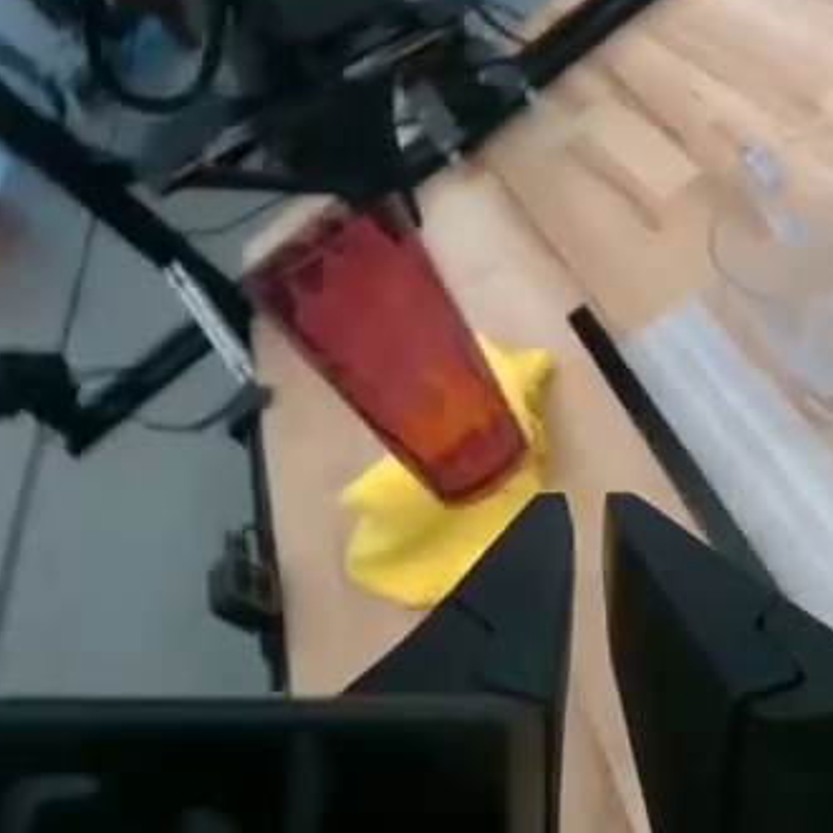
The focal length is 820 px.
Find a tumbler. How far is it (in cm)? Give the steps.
Pixel: (395, 379)
Opposite edges: (309, 233), (508, 478)
Span in the image = √((508 − 309)² + (478 − 233)²) = 316 px
Actual span ≈ 16.7 cm
Distance from the camera = focal length × actual span ÷ span in the image = 820 × 16.7 ÷ 316 = 43.3 cm
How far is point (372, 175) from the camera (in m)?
0.403
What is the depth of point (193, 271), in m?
0.910
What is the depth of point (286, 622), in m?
0.623
